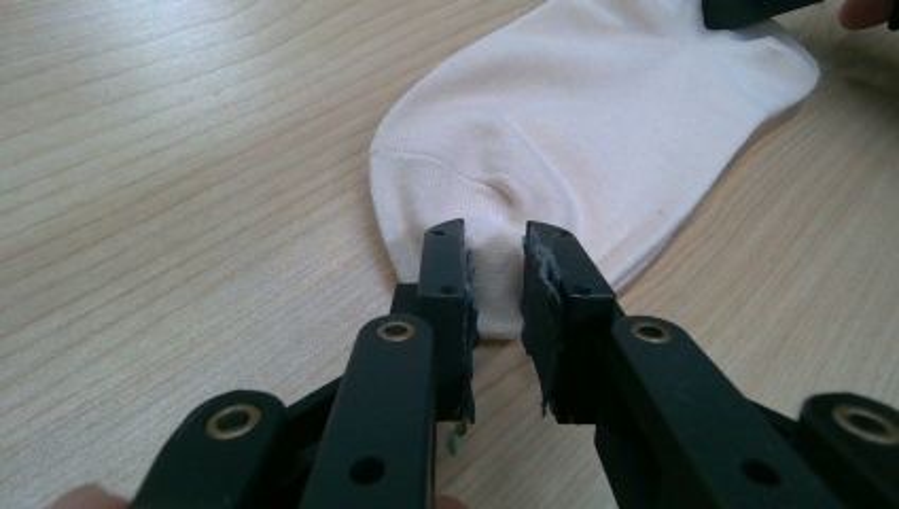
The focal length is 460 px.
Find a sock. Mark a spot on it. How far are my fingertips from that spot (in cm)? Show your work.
Where the fingertips would meet: at (488, 285), depth ≈ 11.4 cm
Sock: at (592, 128), depth ≈ 14.2 cm
Ahead = object depth − fingertip depth = 14.2 − 11.4 = 2.8 cm
Right of the fingertips ≈ 3.4 cm
Down from the fingertips ≈ -4.7 cm
Straight-line distance = √(ahead² + right² + down²) = √(2.8² + 3.4² + (-4.7)²) = 6.4 cm
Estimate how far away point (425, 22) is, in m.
0.16
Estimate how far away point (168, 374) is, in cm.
9.2
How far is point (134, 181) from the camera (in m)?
0.11
